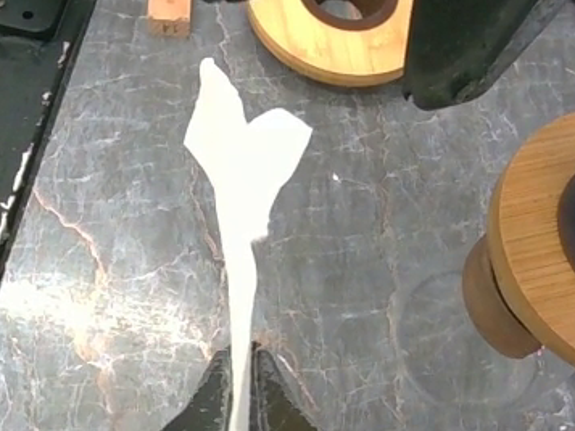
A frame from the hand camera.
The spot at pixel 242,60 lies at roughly 16.7 inches from the camera.
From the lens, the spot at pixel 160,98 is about 15.9 inches away.
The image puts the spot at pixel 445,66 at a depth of 4.1 inches.
